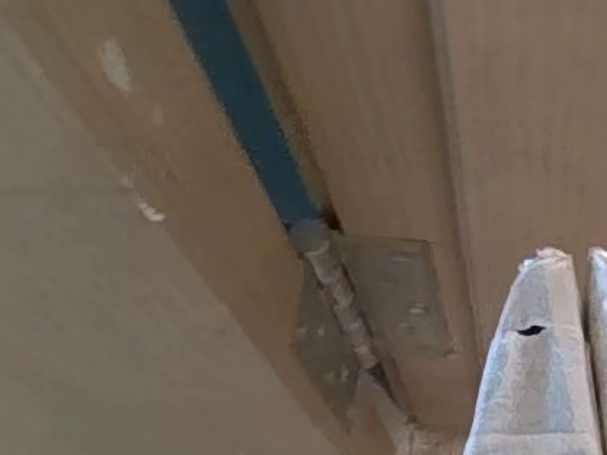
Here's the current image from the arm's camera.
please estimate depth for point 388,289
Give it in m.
Roughly 0.480 meters from the viewpoint.

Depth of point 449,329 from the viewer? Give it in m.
Somewhere near 0.509 meters.

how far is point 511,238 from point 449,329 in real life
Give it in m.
Just about 0.136 meters.

